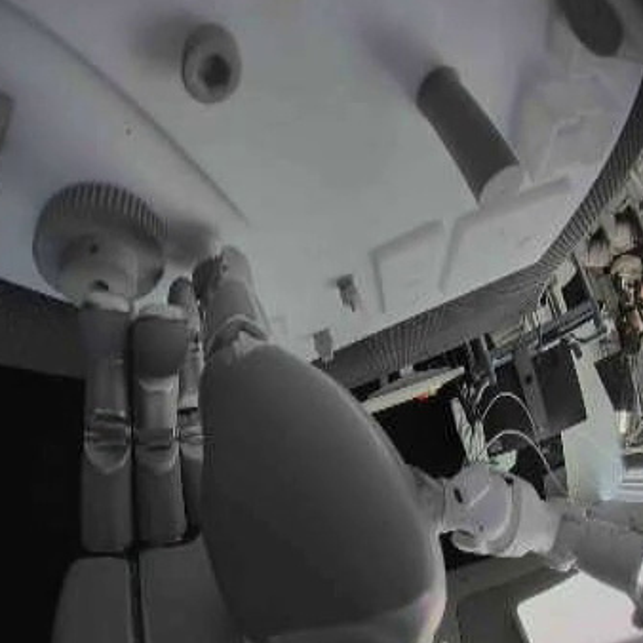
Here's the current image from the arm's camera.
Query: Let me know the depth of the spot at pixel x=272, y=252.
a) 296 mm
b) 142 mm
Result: b
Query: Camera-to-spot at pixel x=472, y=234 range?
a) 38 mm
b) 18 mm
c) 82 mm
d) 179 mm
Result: d
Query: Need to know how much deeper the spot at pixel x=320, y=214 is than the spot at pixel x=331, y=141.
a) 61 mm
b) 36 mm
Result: b
